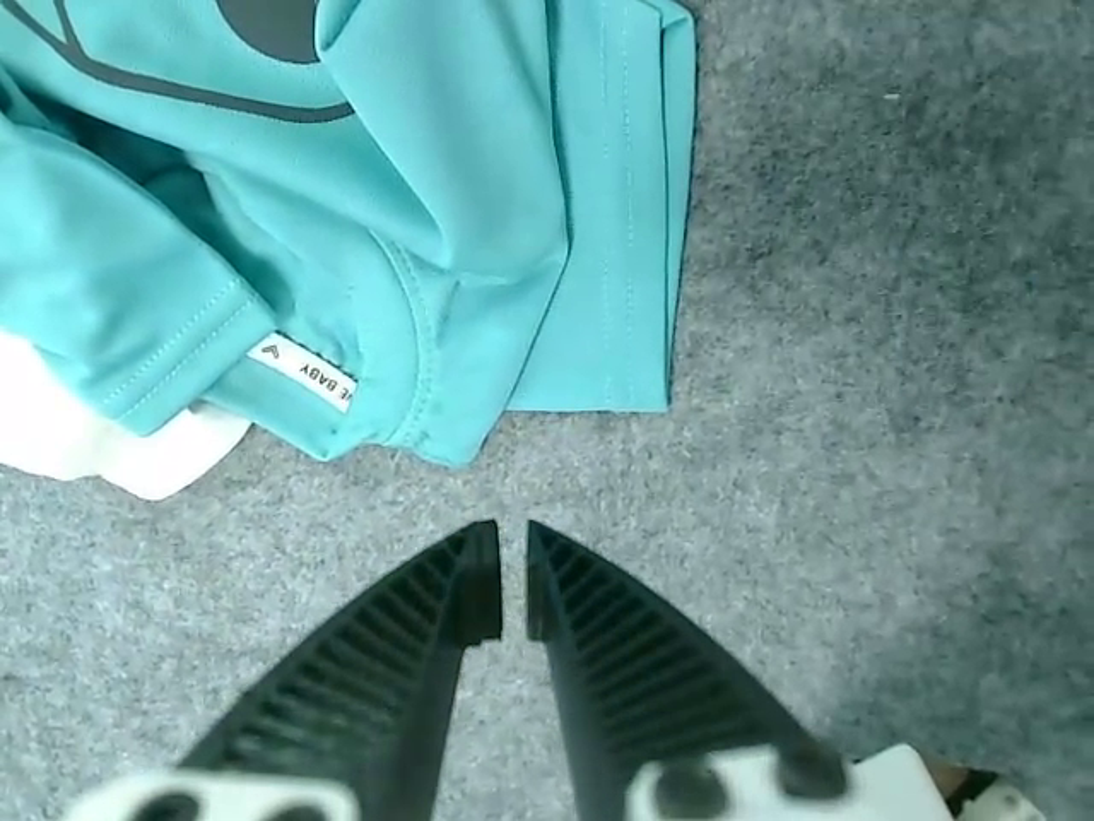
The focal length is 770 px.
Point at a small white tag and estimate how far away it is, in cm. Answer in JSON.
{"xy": [276, 351], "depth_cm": 23.5}
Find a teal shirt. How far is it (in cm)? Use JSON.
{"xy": [431, 192], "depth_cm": 19.3}
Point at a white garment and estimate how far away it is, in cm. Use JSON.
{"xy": [55, 437], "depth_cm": 22.4}
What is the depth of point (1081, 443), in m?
0.22
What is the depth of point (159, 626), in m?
0.27
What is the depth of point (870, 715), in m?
0.24
